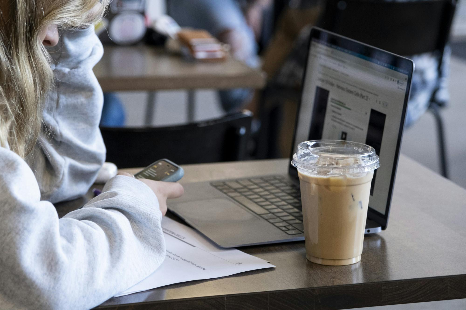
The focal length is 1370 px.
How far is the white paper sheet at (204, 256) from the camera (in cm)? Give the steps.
Edge pixels: (117, 295), (274, 265)
True span ≈ 18.3 cm
Span in pixels = √((274 - 117)² + (295 - 265)²) = 160 px
Distance from the camera = focal length · true span / span in pixels = 1370 · 18.3 / 160 = 156.7 cm
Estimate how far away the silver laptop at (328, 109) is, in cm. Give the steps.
Edge pixels: (167, 201), (390, 201)
True span ≈ 27.8 cm
Span in pixels = 390 - 167 = 223 px
Distance from the camera = focal length · true span / span in pixels = 1370 · 27.8 / 223 = 170.8 cm
